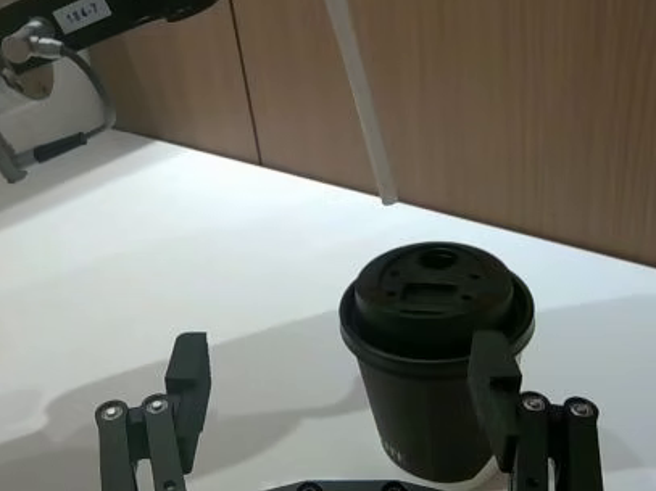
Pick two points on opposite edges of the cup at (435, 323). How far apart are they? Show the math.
Physical span ~ 11.2 cm
Opposite edges: (401, 467), (454, 243)
Apparent span = sqrt((454 - 401)**2 + (467 - 243)**2) = 230 px
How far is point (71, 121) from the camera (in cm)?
95.2
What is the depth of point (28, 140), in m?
0.918
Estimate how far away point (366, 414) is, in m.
0.365
